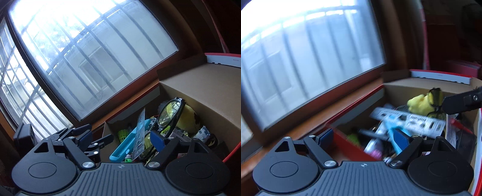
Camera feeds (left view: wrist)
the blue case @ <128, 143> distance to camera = 25.5 cm
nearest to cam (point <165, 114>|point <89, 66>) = point <165, 114>
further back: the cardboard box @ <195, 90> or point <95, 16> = point <95, 16>
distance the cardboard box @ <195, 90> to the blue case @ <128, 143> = 19.5 cm
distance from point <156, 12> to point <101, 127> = 56.5 cm
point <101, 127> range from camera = 46.8 cm
